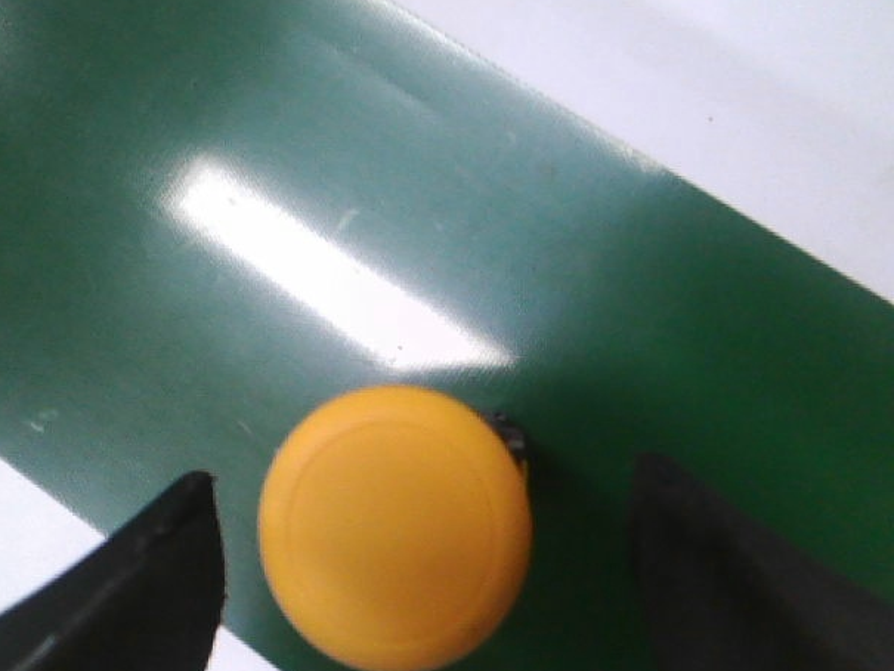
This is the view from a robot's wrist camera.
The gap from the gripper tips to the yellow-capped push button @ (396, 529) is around 1.4 cm.
